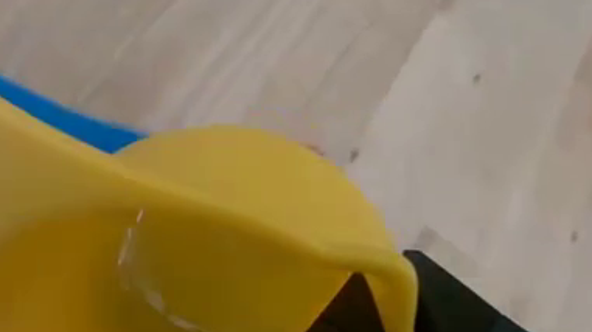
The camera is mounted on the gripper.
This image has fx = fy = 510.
How much distance separates the camera from the surface at (x=177, y=304)?
Somewhere near 13.4 centimeters.

Estimate the extra distance from the camera to the surface at (x=131, y=134) compared with the surface at (x=205, y=262).
Estimated 5.3 centimeters.

Between the surface at (x=131, y=134) and the surface at (x=386, y=200), how far is it?
Around 10.7 centimeters, point to point.

Can you tell me which is farther away, the surface at (x=190, y=83) or the surface at (x=389, y=287)?
That's the surface at (x=190, y=83).

